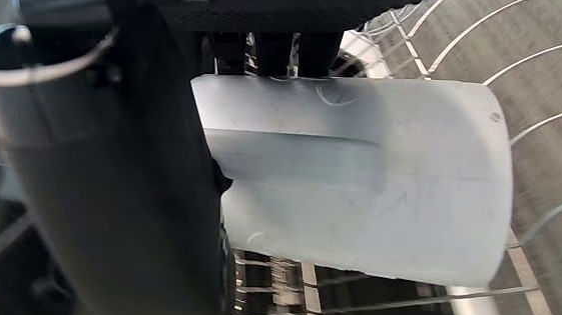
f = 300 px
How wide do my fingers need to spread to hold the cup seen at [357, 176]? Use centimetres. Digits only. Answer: 8.1
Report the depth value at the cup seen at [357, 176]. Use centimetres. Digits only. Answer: 9.5
